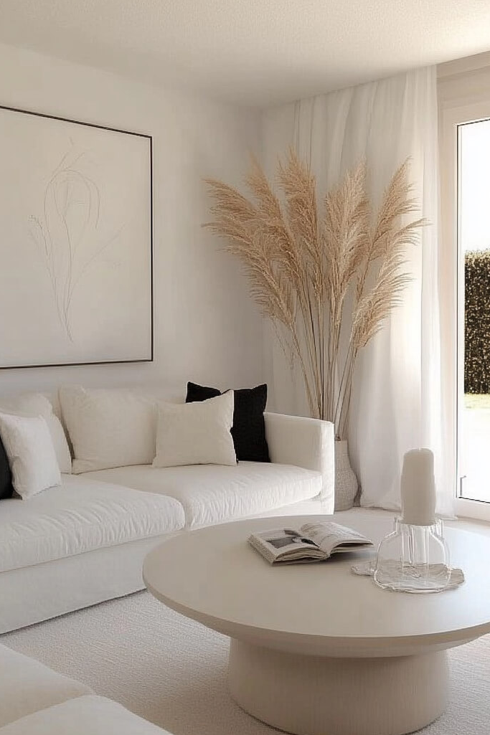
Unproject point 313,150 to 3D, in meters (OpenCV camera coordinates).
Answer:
(0.44, -1.39, 5.07)

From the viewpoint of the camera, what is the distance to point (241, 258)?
16.4ft

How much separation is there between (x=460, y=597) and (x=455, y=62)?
11.1ft

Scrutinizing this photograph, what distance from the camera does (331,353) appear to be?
4.90 metres

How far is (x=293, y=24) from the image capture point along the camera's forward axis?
378 cm

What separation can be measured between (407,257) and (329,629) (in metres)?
3.13

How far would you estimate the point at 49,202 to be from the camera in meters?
4.21

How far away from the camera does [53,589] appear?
3060 mm

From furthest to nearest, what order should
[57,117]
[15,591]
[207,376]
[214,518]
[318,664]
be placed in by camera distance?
1. [207,376]
2. [57,117]
3. [214,518]
4. [15,591]
5. [318,664]

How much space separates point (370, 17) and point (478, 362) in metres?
2.03

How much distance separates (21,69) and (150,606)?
2.74 m

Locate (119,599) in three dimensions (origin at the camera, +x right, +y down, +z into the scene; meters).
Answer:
(-0.52, 0.96, 3.36)

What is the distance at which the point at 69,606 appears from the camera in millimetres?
3127

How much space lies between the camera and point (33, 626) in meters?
3.06

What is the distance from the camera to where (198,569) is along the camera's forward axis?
7.74 ft

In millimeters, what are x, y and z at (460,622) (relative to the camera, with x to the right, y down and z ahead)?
(519, 613, 1940)

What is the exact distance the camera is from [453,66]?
4472mm

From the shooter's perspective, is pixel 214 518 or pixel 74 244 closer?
pixel 214 518

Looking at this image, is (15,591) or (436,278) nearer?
(15,591)

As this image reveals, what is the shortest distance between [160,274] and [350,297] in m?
1.20

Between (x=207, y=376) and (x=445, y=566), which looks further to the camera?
(x=207, y=376)

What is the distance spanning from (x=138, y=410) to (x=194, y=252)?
1293mm

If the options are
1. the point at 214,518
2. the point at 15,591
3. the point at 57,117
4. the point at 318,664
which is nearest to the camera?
the point at 318,664
